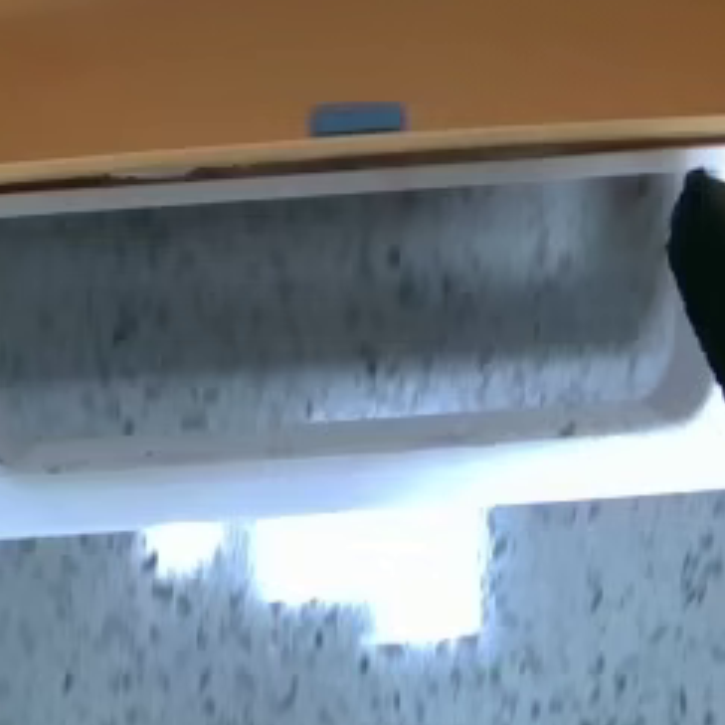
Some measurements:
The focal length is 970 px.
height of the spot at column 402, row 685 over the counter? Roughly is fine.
0 cm
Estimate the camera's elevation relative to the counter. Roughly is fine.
19 cm
